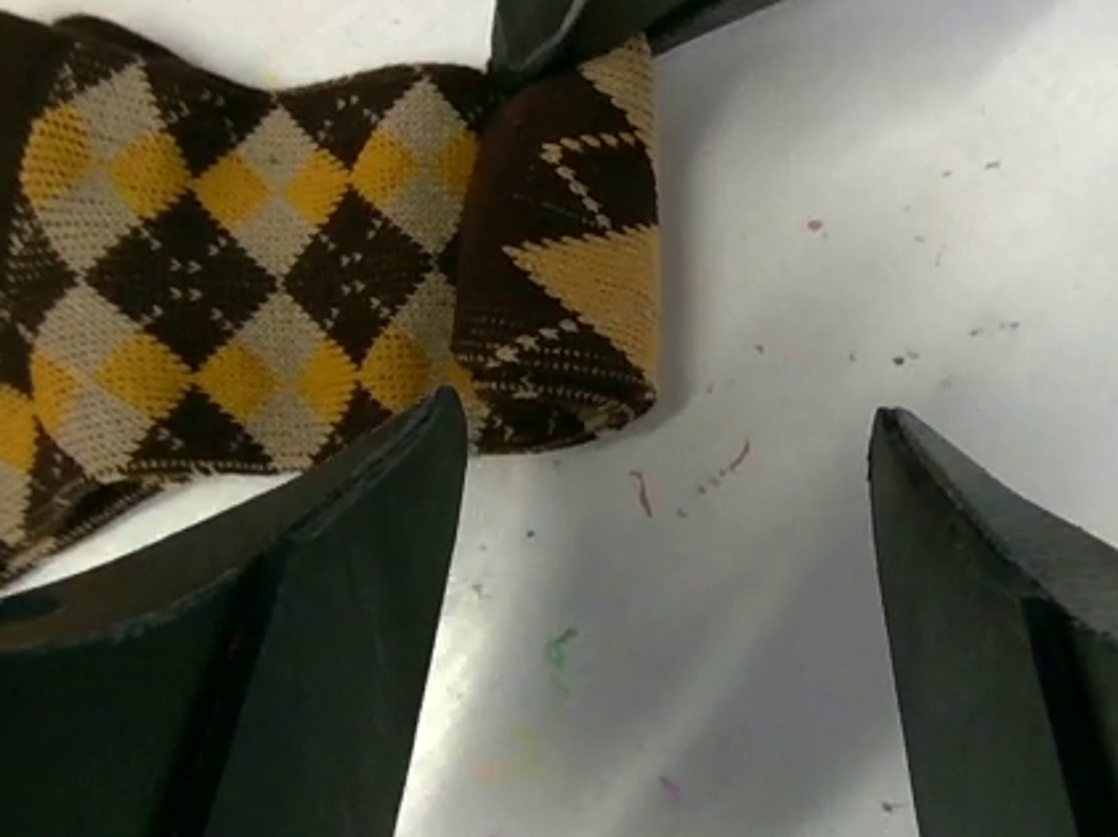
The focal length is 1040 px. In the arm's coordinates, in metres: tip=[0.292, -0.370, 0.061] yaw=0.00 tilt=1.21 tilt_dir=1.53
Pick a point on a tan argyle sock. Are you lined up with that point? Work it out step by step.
Tan argyle sock: at (147, 272)
Spot straight below the gripper: (651, 480)
Offset right in the picture ≈ -0.088 m
Offset up in the picture ≈ 0.031 m
Picture right, in the arm's axes = (cos(yaw), sin(yaw)) = (cos(0.00), sin(0.00)) = (1.000, 0.000)
Picture up, in the arm's axes = (-sin(yaw), cos(yaw)) = (0.000, 1.000)
Move = offset right × picture right + offset up × picture up = -0.088 × (1.000, 0.000) + 0.031 × (0.000, 1.000) = (-0.088, 0.031) m
Target = tip + move = (0.292, -0.370) + (-0.088, 0.031) = (0.204, -0.339) m
Length of the move = √((-0.088)² + 0.031²) = 0.093 m
Lined up (within 0.02 m)? 0.093 ≥ 0.02, so no
